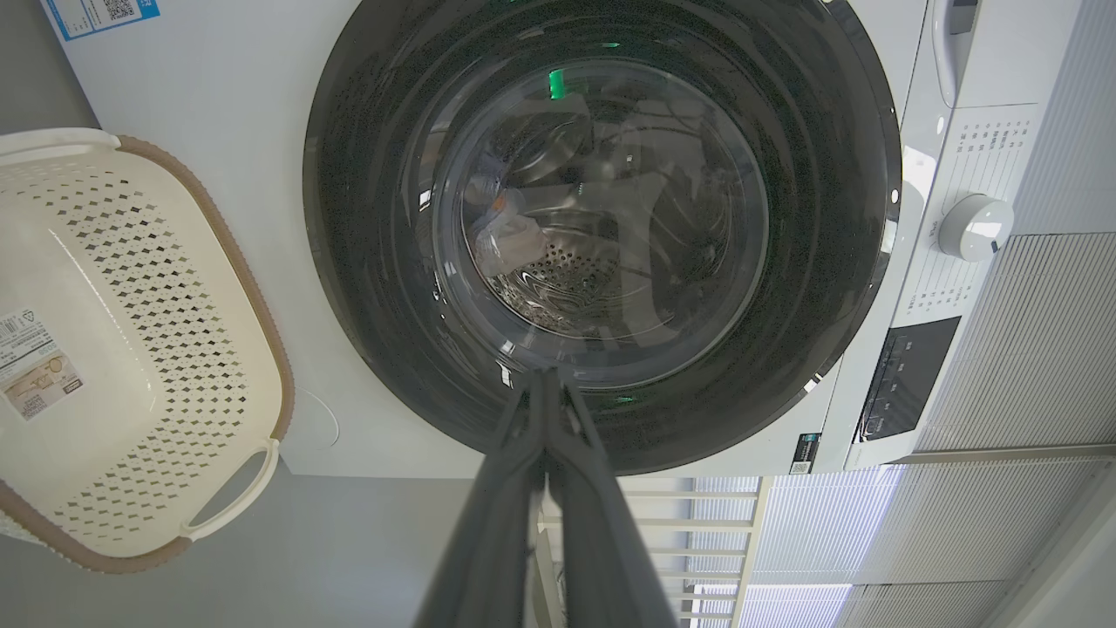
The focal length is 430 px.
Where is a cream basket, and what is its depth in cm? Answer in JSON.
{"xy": [114, 350], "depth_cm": 36.7}
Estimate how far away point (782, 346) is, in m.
0.352
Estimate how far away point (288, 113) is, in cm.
31.5
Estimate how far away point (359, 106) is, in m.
0.281
